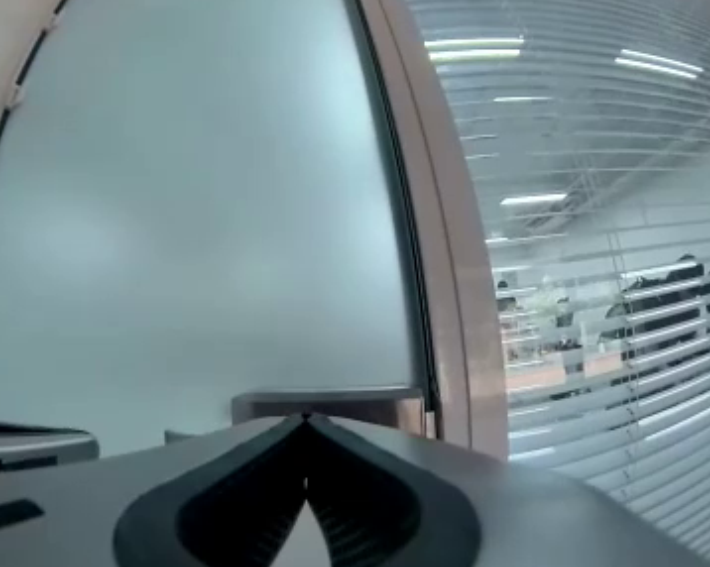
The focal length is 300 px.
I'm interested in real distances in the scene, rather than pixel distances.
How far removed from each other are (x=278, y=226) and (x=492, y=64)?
30.7 centimetres

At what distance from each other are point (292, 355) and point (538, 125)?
0.344m

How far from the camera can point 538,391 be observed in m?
0.241

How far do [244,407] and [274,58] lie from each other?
0.417 meters

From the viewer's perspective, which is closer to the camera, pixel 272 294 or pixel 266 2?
pixel 272 294

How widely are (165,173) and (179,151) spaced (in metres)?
0.033

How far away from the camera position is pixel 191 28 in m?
0.350

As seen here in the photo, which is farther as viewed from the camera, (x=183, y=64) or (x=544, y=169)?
(x=183, y=64)

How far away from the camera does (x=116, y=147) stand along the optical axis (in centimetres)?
32.6

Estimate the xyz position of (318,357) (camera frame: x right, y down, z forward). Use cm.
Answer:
(-3.3, 6.9, 27.0)

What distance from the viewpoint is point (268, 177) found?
0.977 feet

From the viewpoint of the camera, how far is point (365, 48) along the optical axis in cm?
31.3

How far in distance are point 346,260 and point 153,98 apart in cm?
38.1

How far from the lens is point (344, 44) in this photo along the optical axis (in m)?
0.317

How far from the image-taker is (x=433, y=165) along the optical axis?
26.2 cm

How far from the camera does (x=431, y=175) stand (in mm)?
260

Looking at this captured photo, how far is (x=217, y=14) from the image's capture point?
34.9cm

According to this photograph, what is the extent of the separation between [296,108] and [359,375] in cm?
29.6

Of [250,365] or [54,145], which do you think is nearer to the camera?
[250,365]

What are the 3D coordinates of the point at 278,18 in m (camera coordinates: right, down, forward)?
(-0.097, -0.382, 0.333)

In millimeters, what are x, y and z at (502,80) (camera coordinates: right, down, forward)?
(172, -222, 284)
